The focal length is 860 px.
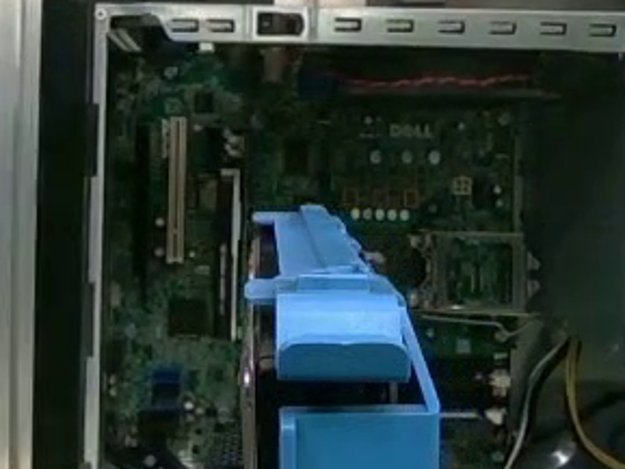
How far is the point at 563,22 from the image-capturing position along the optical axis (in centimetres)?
36.4

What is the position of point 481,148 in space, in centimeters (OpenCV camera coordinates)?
(10.1, -5.3, 52.2)

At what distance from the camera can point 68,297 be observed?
0.36 meters

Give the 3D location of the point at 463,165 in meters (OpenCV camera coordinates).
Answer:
(0.091, -0.042, 0.522)

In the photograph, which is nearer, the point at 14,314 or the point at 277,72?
the point at 277,72

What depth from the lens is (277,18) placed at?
1.163 feet

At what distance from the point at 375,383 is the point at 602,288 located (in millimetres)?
329

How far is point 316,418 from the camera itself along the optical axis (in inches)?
4.47

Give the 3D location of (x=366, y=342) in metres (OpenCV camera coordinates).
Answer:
(0.007, 0.014, 0.113)

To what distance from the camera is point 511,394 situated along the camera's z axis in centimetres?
53.9

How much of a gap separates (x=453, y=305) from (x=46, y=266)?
257mm

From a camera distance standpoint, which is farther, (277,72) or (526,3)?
(526,3)

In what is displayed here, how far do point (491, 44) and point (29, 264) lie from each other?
31.7 cm

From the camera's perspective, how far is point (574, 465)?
1.796ft

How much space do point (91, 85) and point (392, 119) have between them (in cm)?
21.6

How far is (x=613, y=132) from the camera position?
0.41 meters

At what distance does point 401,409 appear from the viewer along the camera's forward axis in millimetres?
117

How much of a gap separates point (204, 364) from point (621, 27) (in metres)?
0.30

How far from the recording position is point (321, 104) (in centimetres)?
51.3
